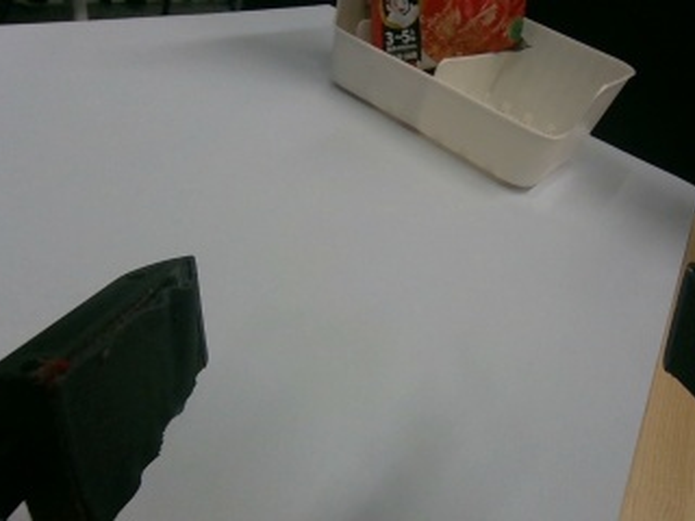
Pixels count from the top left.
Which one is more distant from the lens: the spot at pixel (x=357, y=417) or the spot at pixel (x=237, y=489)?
The spot at pixel (x=357, y=417)

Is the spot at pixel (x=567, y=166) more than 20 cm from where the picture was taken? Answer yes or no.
Yes

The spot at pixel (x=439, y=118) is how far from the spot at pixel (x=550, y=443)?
Approx. 25.8 cm

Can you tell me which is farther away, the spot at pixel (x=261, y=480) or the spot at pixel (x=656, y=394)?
The spot at pixel (x=656, y=394)

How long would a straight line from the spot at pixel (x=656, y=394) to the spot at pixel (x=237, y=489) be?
Approx. 21.2 cm

